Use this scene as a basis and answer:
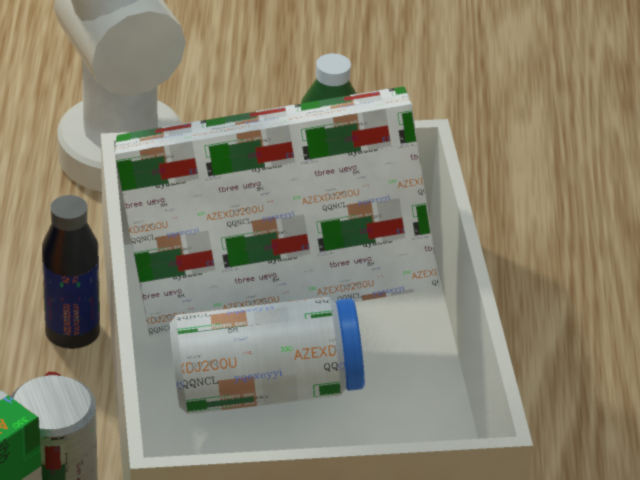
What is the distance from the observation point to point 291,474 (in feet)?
6.063

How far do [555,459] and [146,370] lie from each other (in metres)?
0.347

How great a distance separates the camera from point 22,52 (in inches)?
94.96

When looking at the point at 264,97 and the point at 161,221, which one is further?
the point at 264,97

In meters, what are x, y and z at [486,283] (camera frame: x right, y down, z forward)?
(0.133, 0.035, 1.997)

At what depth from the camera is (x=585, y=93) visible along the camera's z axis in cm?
239.9

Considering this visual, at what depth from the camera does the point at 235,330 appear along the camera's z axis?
6.400ft

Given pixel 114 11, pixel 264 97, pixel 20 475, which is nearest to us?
pixel 20 475

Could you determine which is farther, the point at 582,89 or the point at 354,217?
the point at 582,89

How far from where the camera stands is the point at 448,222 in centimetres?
212.1

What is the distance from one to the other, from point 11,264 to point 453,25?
0.555m

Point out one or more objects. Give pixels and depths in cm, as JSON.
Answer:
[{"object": "bottle", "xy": [71, 275], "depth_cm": 204.2}]

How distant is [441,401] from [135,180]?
0.313m

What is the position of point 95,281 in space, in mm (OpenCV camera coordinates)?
(-186, 34, 2064)

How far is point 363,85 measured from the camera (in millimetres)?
2394

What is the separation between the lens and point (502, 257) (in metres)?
2.208

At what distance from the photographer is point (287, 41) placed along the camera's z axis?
244.4cm

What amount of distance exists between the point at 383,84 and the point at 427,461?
2.051ft
